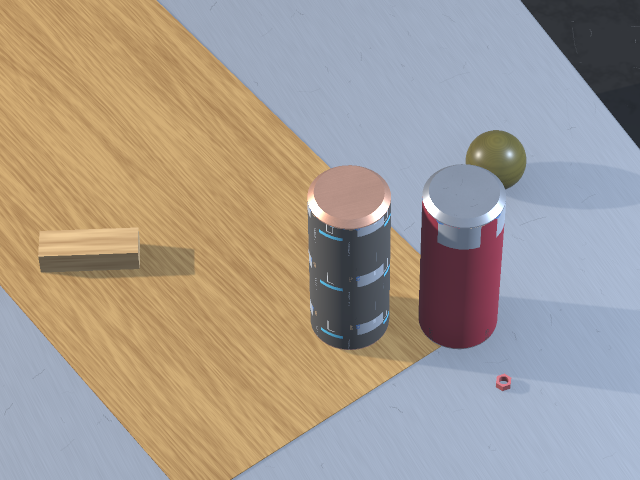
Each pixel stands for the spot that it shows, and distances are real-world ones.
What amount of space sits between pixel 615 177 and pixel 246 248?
0.881 ft

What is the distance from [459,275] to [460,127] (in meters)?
0.222

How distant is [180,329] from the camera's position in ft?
5.150

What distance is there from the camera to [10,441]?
4.967 ft

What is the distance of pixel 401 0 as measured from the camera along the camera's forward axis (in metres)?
1.771

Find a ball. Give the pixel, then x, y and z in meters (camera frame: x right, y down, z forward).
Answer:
[498, 156], at (0.124, -0.058, 1.615)

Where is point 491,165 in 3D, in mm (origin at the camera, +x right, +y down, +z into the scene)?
(119, -52, 1616)

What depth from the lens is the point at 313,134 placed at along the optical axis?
5.524 feet

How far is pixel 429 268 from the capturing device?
1.502 m

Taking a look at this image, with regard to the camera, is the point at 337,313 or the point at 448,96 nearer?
the point at 337,313

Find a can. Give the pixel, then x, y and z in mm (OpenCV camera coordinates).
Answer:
[349, 256], at (19, 10, 1476)

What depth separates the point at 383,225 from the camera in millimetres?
1470

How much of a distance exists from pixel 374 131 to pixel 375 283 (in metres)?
0.208

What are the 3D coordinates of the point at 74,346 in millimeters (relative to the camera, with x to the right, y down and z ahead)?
(-165, 71, 1562)

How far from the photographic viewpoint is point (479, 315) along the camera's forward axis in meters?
1.528

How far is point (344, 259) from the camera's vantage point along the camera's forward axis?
4.851ft

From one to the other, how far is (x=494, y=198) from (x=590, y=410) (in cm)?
16.5

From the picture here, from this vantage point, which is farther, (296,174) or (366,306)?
(296,174)

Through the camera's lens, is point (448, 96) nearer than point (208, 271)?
No
